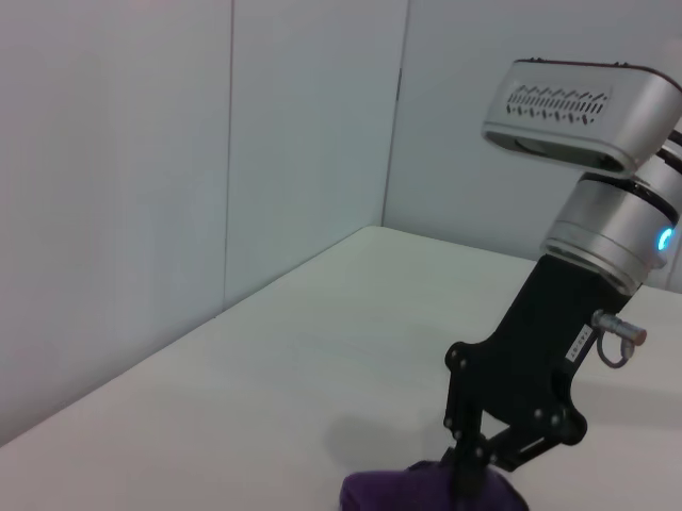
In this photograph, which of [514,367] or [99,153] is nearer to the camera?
[514,367]

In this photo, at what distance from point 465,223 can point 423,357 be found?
0.39m

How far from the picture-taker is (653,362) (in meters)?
0.64

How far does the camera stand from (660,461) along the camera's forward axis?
492 mm

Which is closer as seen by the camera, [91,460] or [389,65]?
[91,460]

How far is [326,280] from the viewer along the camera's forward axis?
75.5cm

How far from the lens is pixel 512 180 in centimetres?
90.7

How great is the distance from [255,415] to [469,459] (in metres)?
0.19

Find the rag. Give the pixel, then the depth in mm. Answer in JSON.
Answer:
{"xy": [426, 494], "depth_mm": 364}

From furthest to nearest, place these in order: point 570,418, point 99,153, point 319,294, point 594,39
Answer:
point 594,39 → point 319,294 → point 99,153 → point 570,418

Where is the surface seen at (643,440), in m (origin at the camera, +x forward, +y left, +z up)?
(0.516, -0.243, -0.143)

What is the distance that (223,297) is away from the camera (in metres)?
0.65

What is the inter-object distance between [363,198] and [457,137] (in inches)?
6.22

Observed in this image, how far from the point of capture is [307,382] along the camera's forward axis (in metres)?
0.54

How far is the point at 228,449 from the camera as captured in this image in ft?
1.49

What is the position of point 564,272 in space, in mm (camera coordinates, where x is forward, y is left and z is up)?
(345, -121, -7)

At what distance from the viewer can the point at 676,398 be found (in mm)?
581

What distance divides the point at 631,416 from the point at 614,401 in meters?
0.02
